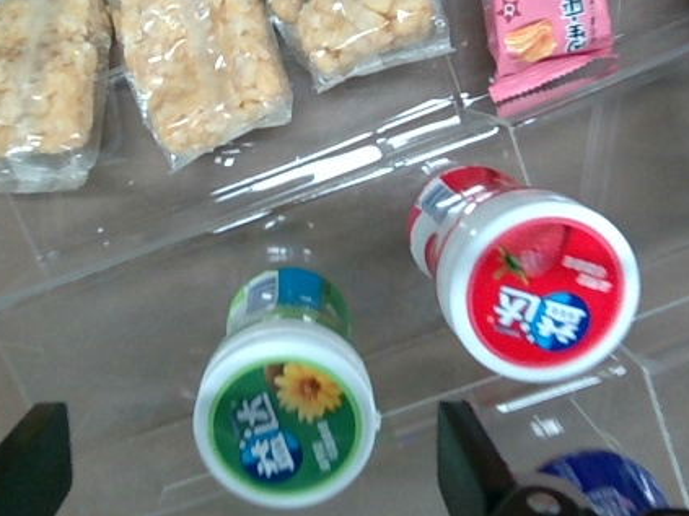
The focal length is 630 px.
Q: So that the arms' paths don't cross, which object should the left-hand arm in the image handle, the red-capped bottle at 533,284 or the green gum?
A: The green gum.
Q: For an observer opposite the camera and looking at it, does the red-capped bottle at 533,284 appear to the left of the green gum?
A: Yes.
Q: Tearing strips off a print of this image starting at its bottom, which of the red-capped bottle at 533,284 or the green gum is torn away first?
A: The green gum.
